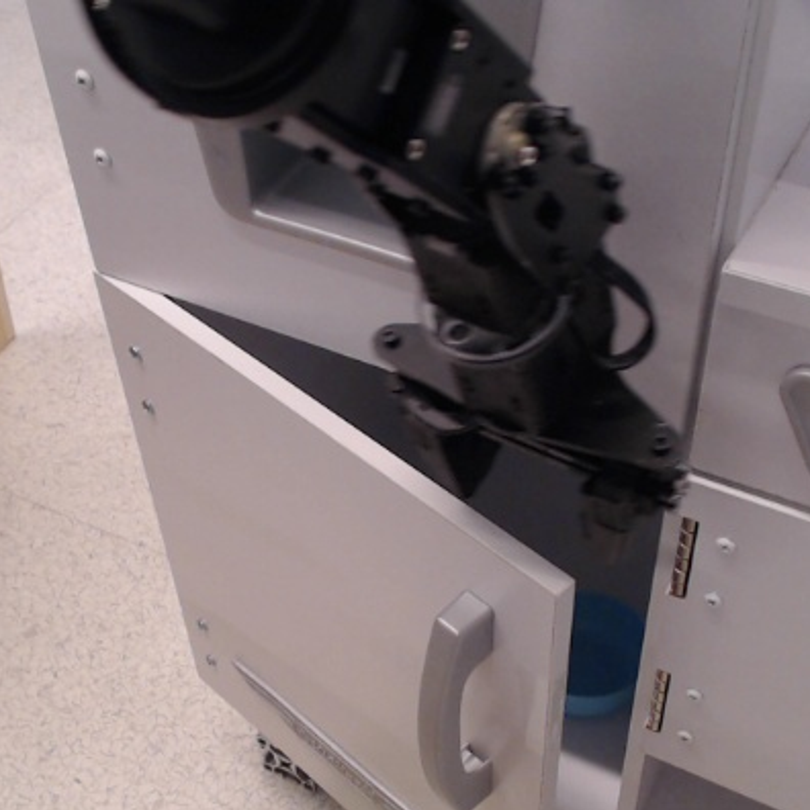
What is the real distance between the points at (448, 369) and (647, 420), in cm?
6.4
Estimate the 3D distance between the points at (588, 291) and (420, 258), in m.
0.056
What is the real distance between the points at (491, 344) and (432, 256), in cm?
3.0
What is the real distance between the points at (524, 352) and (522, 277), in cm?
2.2
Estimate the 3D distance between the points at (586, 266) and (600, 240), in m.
0.008
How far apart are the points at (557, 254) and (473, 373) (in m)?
0.058
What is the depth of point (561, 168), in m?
0.284
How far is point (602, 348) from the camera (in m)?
0.367
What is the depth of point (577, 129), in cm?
30.6
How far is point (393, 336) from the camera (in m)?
0.390
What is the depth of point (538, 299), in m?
0.319
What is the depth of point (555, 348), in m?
0.339
